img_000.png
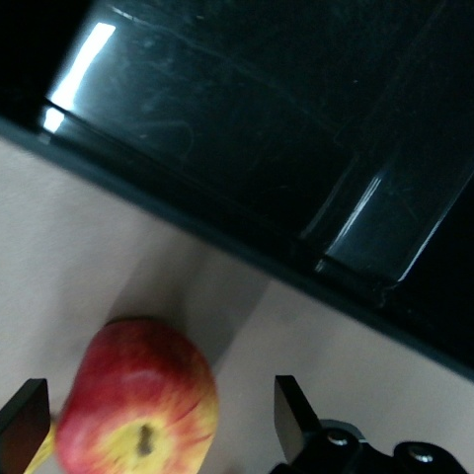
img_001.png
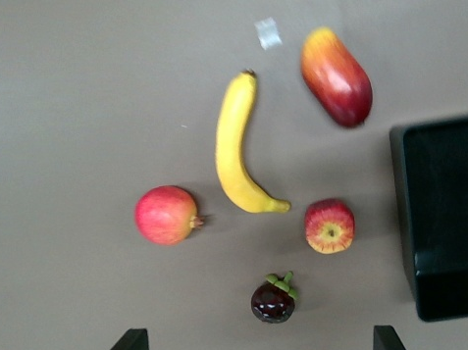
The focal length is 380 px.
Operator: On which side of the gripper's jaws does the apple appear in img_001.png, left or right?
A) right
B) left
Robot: A)
